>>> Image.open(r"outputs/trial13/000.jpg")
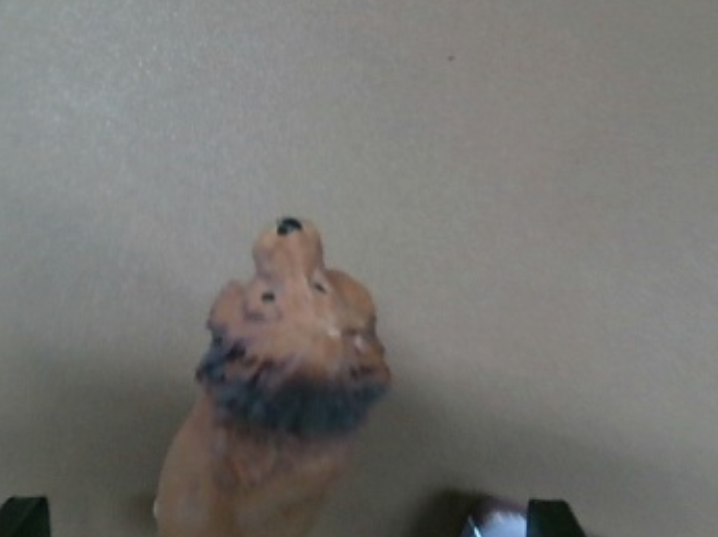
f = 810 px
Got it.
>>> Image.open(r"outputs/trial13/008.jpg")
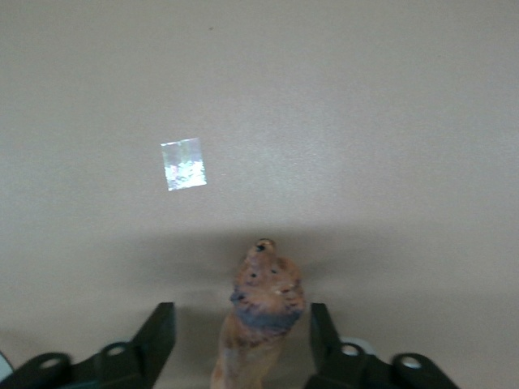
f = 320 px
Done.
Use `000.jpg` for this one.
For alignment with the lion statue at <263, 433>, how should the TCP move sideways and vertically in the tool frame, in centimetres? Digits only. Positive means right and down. (-0.3, -2.8)
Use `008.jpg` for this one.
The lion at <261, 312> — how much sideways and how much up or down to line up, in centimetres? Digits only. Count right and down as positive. (+1.0, -1.6)
